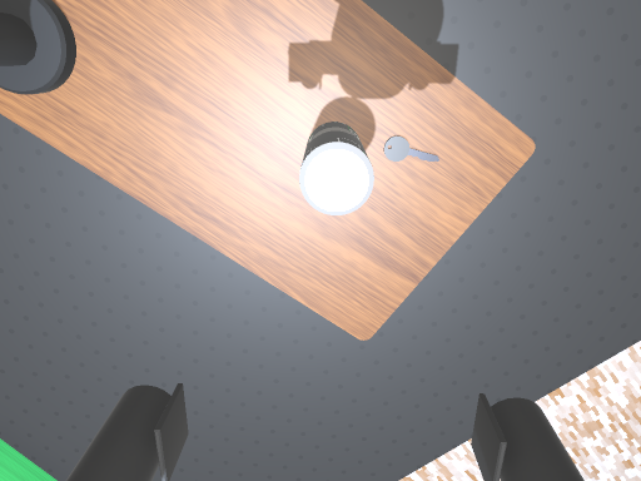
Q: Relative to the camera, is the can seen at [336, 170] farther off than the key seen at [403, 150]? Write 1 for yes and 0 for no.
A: 0
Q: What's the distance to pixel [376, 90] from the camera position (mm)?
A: 423 mm from the camera.
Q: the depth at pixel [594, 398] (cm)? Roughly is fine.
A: It's 164 cm away.
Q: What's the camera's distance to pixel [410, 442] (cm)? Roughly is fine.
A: 57 cm or so.
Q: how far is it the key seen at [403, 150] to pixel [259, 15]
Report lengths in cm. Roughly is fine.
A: I get 18 cm.
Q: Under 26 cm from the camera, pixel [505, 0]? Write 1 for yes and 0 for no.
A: 0
